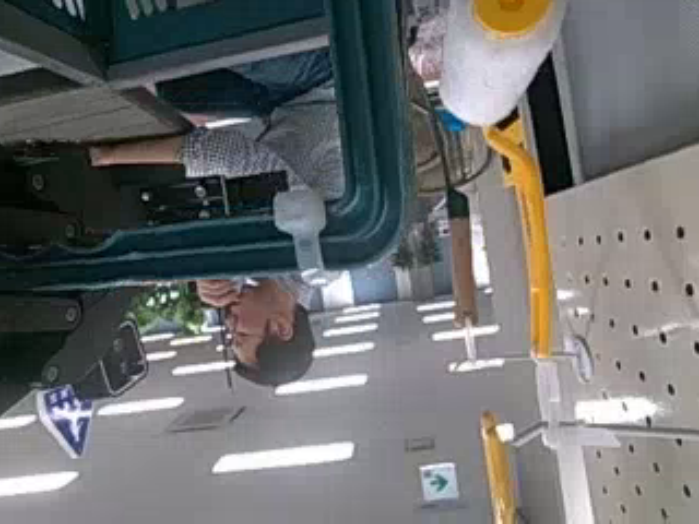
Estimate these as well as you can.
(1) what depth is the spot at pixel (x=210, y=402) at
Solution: 434 cm
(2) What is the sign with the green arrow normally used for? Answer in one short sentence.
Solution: It shows people which way to go, usually towards an exit.
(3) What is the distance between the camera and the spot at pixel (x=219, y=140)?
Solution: 90 cm
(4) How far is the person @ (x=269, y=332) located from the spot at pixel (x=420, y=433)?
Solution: 277 cm
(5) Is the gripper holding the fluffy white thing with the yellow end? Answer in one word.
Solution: No
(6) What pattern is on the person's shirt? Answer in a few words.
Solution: small dark and light checks
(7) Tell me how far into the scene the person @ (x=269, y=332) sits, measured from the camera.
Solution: 111 cm
